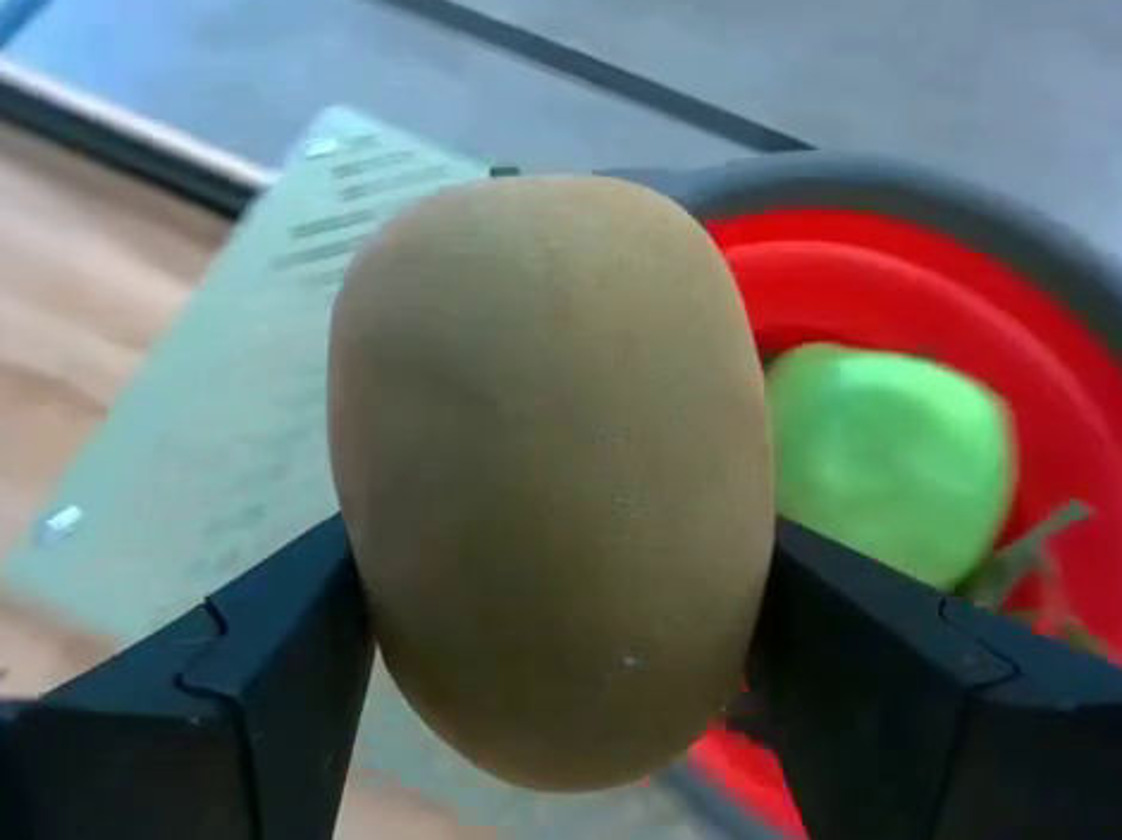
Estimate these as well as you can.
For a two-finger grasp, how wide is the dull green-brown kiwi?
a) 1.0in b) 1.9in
b
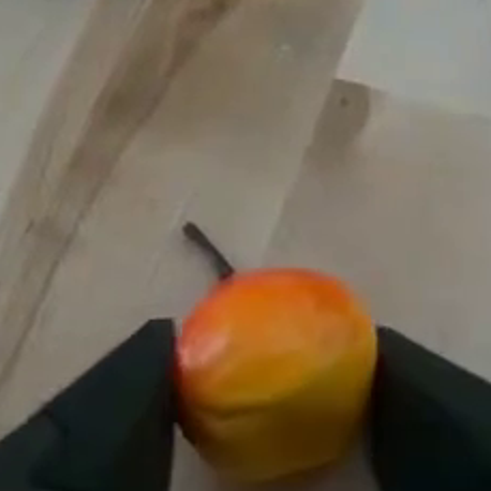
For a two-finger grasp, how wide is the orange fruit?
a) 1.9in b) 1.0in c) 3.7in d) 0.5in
b
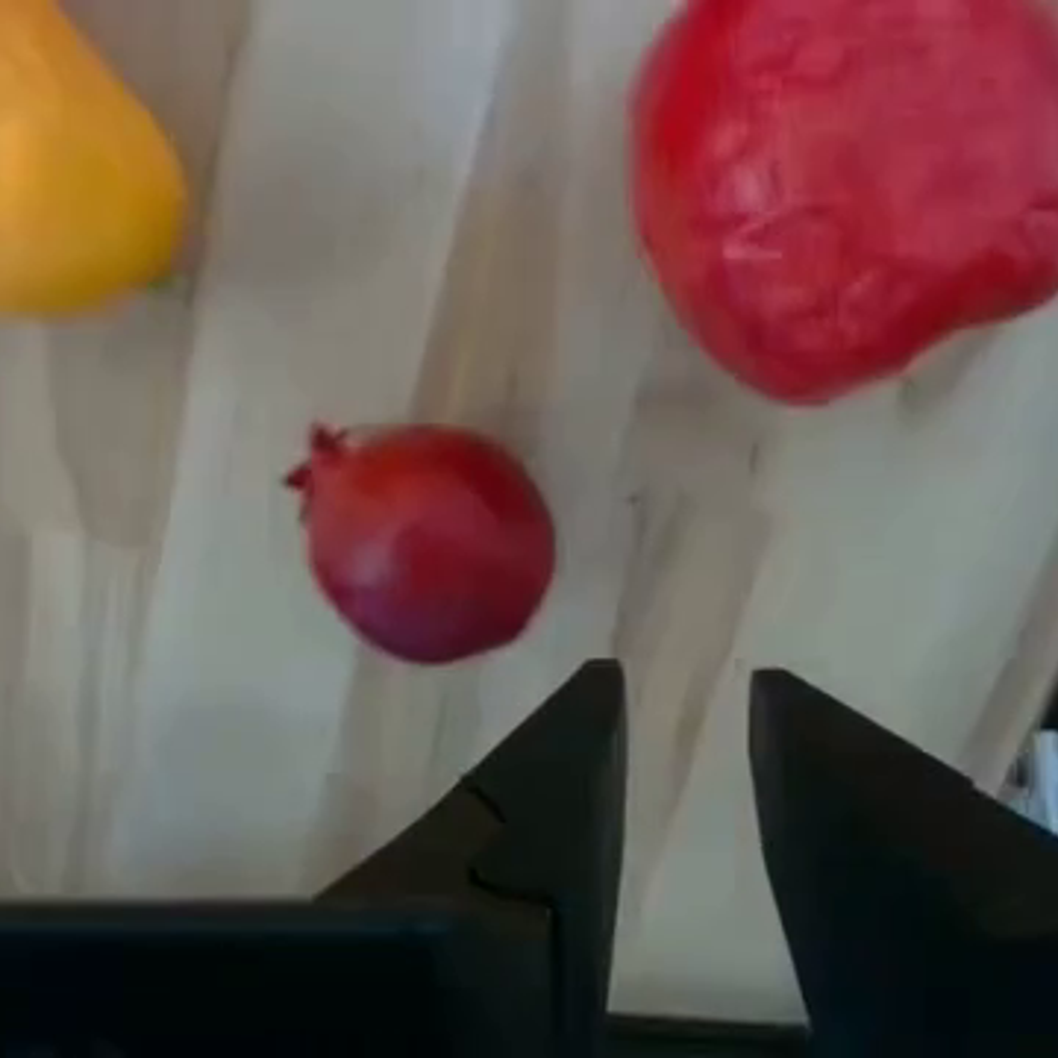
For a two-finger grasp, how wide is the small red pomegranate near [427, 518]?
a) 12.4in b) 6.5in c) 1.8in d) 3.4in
c
